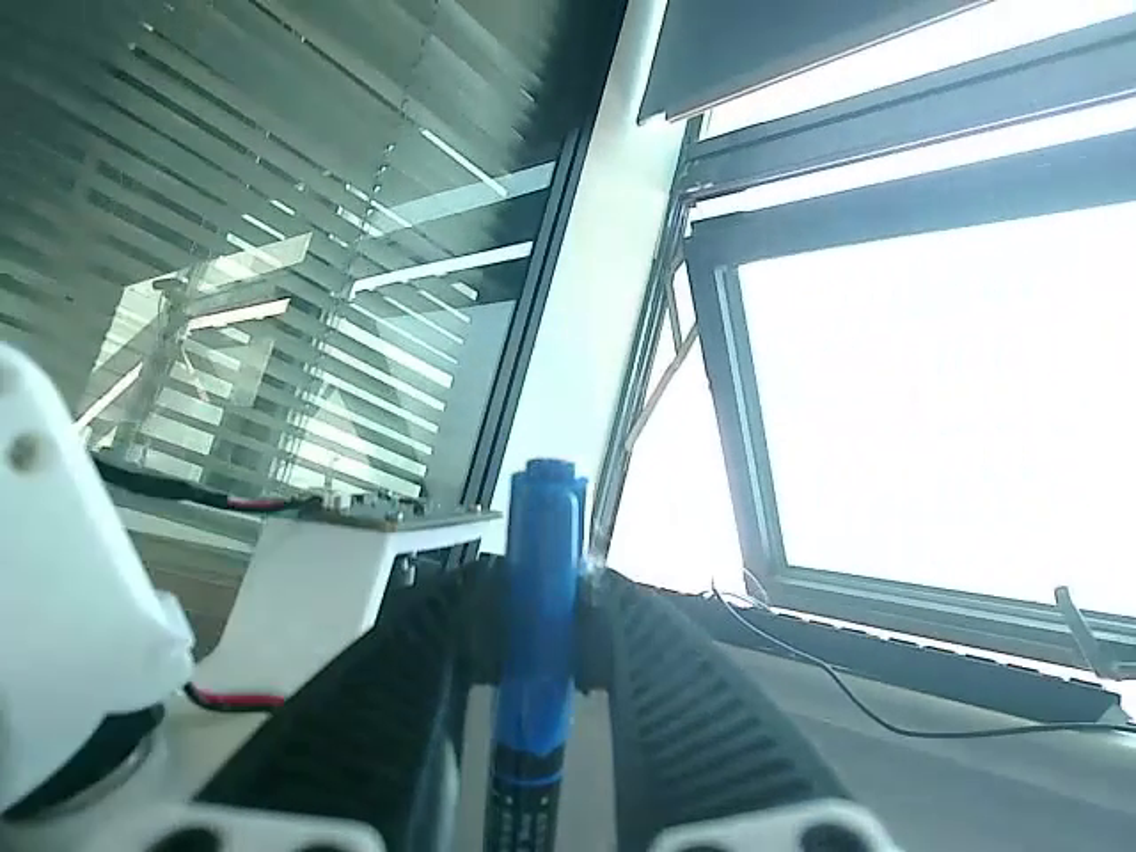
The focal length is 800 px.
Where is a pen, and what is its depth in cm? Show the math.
Pixel: (542, 515)
Edges: (503, 653), (575, 659)
Size in pixels = √((575 - 503)² + (659 - 653)²) = 72 px
Actual size ≈ 1.1 cm
Depth = focal length × actual size / size in pixels = 800 × 1.1 / 72 = 12.2 cm
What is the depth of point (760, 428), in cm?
108.5
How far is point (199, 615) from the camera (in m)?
0.651
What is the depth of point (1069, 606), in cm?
79.7
